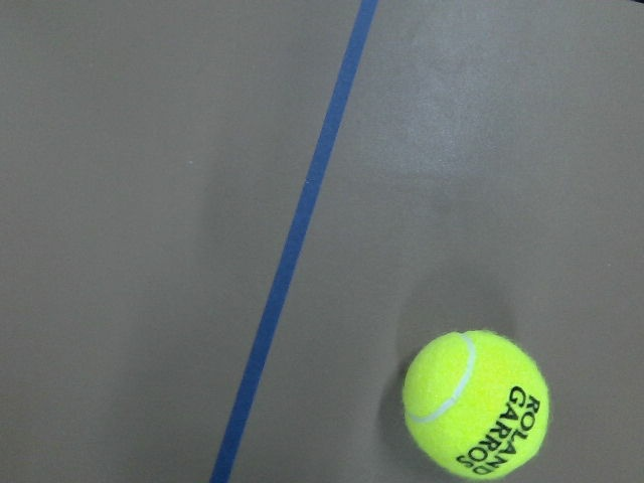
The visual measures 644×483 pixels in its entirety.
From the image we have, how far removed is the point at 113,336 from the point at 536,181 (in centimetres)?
26.1

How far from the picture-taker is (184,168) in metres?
0.275

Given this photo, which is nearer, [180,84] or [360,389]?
[360,389]

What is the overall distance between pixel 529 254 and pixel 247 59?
0.204m

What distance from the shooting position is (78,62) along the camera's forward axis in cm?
28.3

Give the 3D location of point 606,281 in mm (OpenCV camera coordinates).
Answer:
(164, 24, 267)

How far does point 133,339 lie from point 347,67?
0.668 ft

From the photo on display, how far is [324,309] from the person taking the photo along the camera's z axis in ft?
0.871

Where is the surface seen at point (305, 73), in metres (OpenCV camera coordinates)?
(-0.010, -0.101, 0.282)

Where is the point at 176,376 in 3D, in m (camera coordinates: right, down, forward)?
(-0.082, 0.077, 0.261)

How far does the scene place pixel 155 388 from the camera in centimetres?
26.0

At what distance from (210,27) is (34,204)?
150mm

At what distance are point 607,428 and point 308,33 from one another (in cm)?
28.7

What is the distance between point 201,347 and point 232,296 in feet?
0.110

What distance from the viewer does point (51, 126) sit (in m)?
0.278

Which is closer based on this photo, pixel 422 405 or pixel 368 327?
pixel 422 405

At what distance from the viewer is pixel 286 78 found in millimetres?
282

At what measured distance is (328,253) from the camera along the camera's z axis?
269 millimetres

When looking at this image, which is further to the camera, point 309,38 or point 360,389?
point 309,38

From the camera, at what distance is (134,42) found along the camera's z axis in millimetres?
285

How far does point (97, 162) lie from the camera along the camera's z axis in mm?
275
